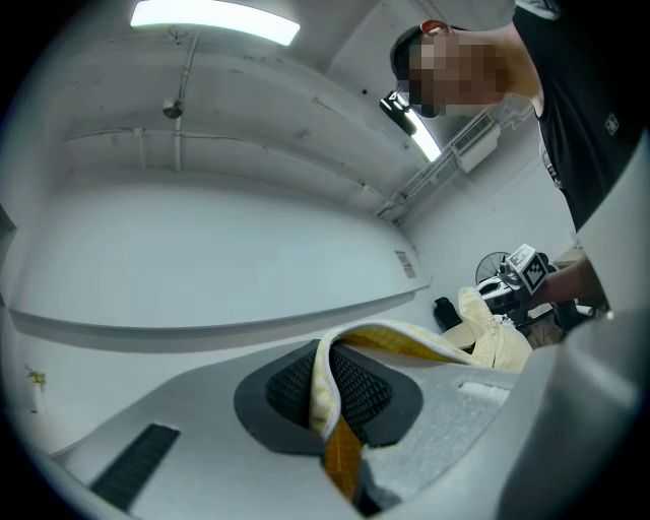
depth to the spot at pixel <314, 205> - 6 ft
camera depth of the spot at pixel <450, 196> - 8 ft
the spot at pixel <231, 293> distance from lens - 3 ft
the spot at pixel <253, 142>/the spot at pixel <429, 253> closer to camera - The spot at pixel <253, 142>
